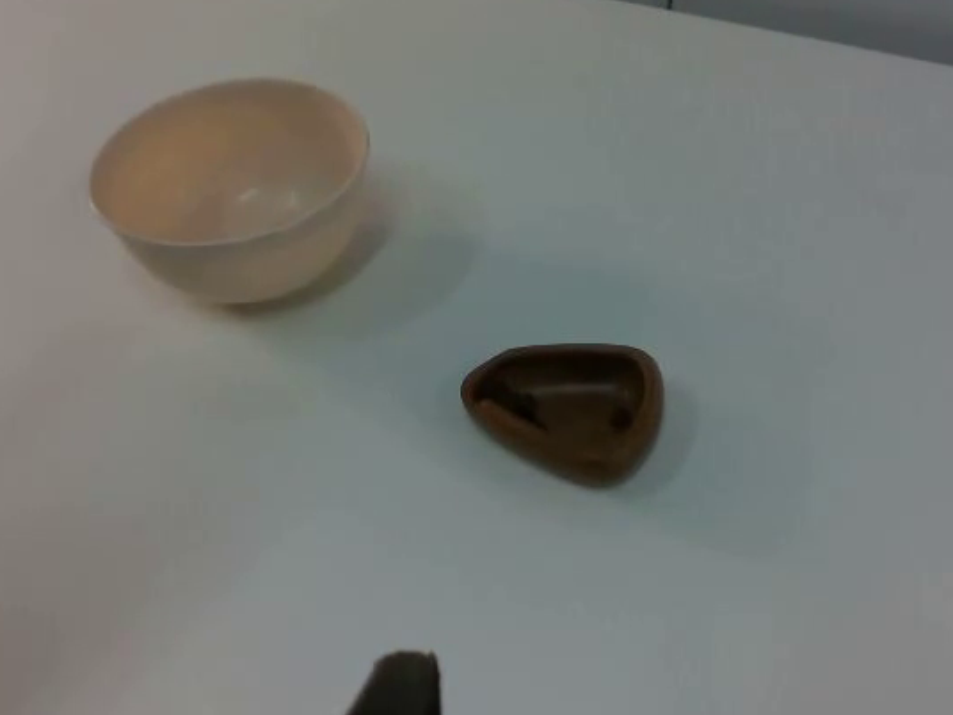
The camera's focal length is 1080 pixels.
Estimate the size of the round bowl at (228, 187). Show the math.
True size ≈ 13.8 cm
Opposite edges: (91, 192), (360, 192)
Size in the image = 360 − 91 = 269 px
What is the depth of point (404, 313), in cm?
57.5
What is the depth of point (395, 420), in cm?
52.4
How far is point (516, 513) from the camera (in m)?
0.481
